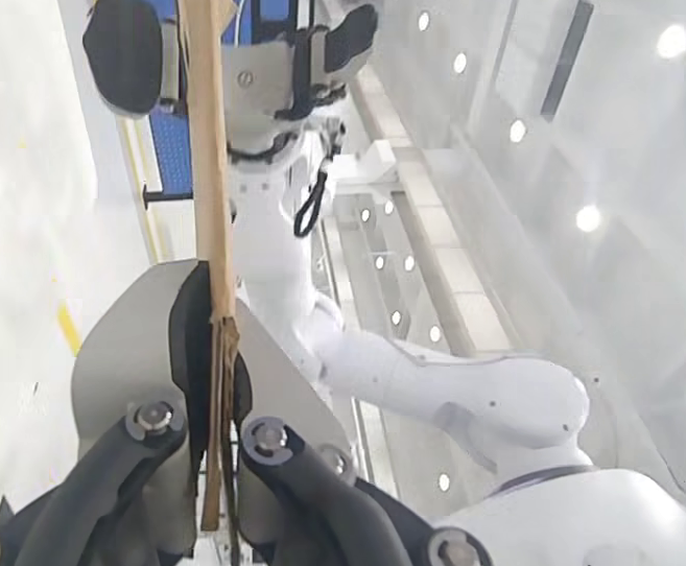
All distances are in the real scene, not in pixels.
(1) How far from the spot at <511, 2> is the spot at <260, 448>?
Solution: 6.57m
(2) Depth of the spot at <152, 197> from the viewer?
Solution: 3.30m
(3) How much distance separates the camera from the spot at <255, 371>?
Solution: 0.10m
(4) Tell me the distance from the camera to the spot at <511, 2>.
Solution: 5.71m
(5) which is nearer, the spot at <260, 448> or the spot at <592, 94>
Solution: The spot at <260, 448>
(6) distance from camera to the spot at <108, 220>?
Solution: 2.49m
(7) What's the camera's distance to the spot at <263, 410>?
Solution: 0.09m
